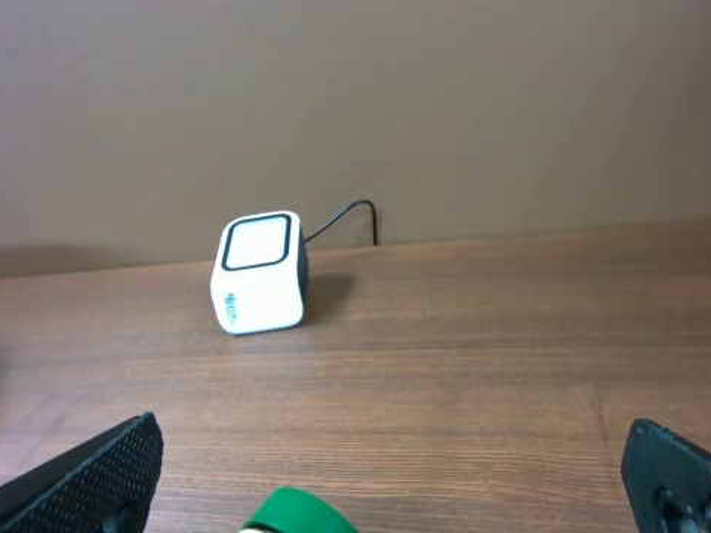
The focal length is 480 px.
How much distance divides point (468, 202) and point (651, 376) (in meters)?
0.313

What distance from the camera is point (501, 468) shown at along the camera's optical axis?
0.981 feet

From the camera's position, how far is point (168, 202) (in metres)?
0.684

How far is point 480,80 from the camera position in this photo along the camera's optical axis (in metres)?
0.523

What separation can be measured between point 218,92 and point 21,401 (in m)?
0.388

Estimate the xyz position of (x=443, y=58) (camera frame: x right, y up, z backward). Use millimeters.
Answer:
(98, 229, -520)

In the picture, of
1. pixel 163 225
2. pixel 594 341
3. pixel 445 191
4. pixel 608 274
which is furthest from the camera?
pixel 163 225

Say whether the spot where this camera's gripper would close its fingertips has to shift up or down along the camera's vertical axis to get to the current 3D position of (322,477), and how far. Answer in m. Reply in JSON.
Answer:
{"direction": "down", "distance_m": 0.106}

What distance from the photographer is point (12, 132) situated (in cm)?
67.8

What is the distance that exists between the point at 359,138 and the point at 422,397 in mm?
337

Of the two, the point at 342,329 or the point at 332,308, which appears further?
the point at 332,308

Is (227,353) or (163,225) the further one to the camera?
(163,225)

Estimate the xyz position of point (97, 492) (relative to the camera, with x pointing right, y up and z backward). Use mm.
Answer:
(-40, -35, -78)

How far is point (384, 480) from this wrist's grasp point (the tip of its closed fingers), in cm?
23.9

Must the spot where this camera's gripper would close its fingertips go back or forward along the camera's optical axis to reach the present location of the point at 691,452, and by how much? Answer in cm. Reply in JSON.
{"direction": "back", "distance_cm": 2.3}

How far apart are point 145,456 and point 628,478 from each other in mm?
92

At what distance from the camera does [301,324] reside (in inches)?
19.82

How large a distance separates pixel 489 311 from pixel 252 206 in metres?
0.358

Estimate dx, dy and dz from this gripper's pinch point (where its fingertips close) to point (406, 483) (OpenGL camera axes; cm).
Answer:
(2.6, -10.4, -20.9)

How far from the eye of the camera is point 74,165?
0.685 metres

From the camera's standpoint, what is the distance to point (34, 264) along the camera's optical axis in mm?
788

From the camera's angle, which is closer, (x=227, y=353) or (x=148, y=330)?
(x=227, y=353)

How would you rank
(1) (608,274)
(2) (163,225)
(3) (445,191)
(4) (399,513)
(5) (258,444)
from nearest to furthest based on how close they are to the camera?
(4) (399,513) < (5) (258,444) < (1) (608,274) < (3) (445,191) < (2) (163,225)

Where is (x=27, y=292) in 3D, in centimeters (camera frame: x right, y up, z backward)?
(-47.7, -3.8, -73.5)

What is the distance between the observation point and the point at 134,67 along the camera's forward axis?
23.56 inches

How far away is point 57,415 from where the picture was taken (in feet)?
1.458

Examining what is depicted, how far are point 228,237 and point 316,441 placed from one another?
0.270 metres
